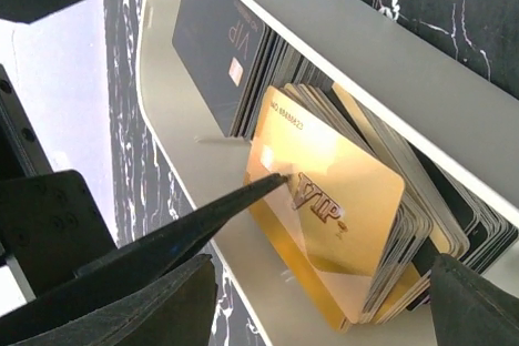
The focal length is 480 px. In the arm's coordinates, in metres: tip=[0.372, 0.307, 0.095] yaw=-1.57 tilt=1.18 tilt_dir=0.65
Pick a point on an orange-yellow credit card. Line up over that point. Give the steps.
Orange-yellow credit card: pixel (325, 217)
Going straight down, the gripper lands at: (347, 255)
Gap right in the picture ≈ -0.011 m
Gap up in the picture ≈ 0.012 m
Picture right, in the arm's axes = (cos(yaw), sin(yaw)) = (cos(-1.57), sin(-1.57)) = (0.001, -1.000)
Picture up, in the arm's axes = (-sin(yaw), cos(yaw)) = (1.000, 0.001)
Move = gap right × picture right + gap up × picture up = -0.011 × (0.001, -1.000) + 0.012 × (1.000, 0.001) = (0.012, 0.011) m
Target = tip + move = (0.372, 0.307) + (0.012, 0.011) = (0.384, 0.318) m
Distance to move = √(0.012² + 0.011²) = 0.016 m
Already lined up (within 0.02 m)? 0.016 < 0.02, so yes
